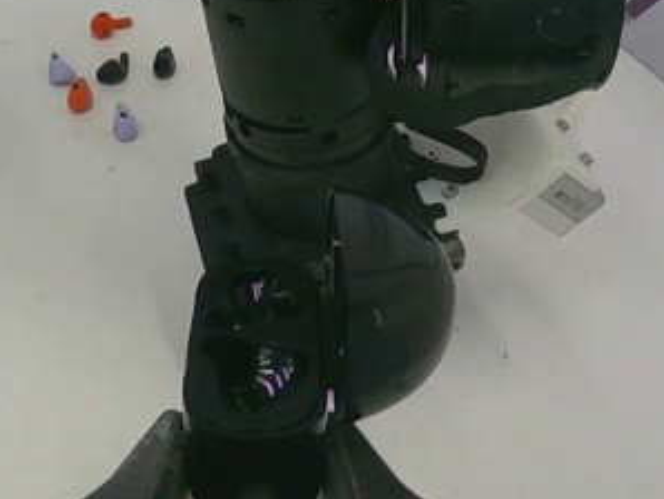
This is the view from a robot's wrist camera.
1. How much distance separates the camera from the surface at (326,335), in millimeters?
around 128 millimeters
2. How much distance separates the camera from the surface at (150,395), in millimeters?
around 386 millimeters
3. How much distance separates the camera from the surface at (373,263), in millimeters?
around 125 millimeters
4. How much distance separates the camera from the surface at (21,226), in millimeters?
around 439 millimeters
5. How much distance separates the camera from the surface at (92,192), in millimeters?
around 468 millimeters
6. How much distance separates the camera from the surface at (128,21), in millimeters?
around 582 millimeters
